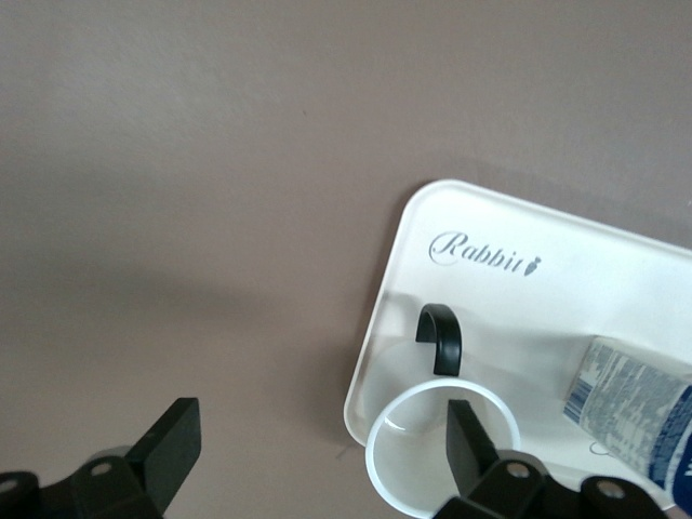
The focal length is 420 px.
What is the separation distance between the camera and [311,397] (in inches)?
13.39

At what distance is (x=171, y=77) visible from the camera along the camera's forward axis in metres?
0.292

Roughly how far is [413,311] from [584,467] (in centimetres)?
21.1

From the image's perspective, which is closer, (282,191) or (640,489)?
(640,489)

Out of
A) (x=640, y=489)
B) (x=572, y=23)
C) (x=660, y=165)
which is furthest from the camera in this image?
(x=660, y=165)

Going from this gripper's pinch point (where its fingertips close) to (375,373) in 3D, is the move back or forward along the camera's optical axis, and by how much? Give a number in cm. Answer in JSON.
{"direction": "forward", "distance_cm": 15.2}

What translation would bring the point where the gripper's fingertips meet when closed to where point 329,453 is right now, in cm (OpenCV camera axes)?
(-0.7, 9.7, 18.6)

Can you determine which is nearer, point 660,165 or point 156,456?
point 156,456

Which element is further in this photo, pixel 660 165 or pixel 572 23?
pixel 660 165

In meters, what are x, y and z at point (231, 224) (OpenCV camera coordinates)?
(-0.088, -0.030, 0.312)

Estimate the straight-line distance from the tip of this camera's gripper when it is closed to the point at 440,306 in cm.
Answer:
14.5

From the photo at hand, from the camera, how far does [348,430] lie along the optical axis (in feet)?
1.092

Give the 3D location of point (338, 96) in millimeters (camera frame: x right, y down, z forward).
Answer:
(-8, -120, 299)

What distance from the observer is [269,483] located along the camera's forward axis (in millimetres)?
353

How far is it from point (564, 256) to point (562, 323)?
55mm

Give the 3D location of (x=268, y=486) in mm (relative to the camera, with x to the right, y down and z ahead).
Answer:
(-68, 188, 353)

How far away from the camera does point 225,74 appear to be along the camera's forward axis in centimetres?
29.3

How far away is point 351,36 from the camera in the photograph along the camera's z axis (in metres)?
0.292

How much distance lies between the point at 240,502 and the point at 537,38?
1.423 ft

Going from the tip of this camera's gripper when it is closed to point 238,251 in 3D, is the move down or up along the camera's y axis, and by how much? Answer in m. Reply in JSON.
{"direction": "up", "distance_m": 0.072}

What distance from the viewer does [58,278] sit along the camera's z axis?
0.314m

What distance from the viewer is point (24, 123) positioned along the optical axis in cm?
29.4

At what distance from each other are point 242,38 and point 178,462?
27.1cm

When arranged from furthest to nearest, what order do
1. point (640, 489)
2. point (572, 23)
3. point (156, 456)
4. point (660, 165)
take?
point (660, 165)
point (572, 23)
point (156, 456)
point (640, 489)

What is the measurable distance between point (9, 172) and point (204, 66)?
0.528 feet

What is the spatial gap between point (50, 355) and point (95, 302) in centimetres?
5.8

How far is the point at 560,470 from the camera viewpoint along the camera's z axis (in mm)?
359
